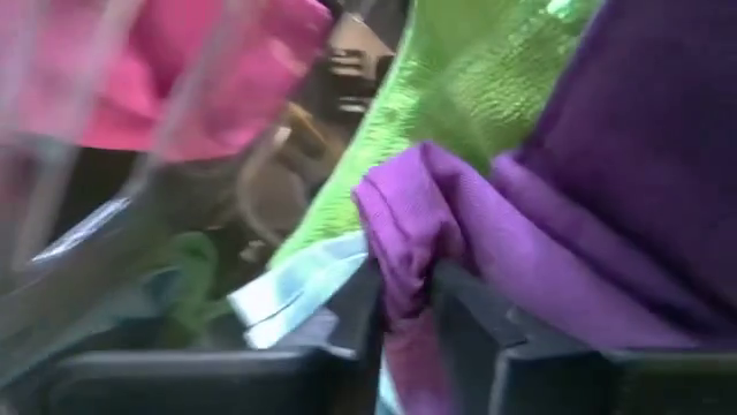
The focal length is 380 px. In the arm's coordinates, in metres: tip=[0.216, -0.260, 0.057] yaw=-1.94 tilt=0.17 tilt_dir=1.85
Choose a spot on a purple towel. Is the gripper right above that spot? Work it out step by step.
Purple towel: at (553, 219)
Where the gripper would land: (411, 271)
Offset right in the picture ~ 0.042 m
Offset up in the picture ~ 0.012 m
Picture right, in the arm's axes = (cos(yaw), sin(yaw)) = (cos(-1.94), sin(-1.94)) = (-0.361, -0.933)
Picture up, in the arm's axes = (-sin(yaw), cos(yaw)) = (0.933, -0.361)
Move = offset right * picture right + offset up * picture up = 0.042 * (-0.361, -0.933) + 0.012 * (0.933, -0.361) = (-0.004, -0.044) m
Target = tip + move = (0.216, -0.260) + (-0.004, -0.044) = (0.212, -0.304) m
Length of the move = sqrt((-0.004)**2 + (-0.044)**2) = 0.044 m
Lined up (within 0.02 m)? 0.044 >= 0.02, so no
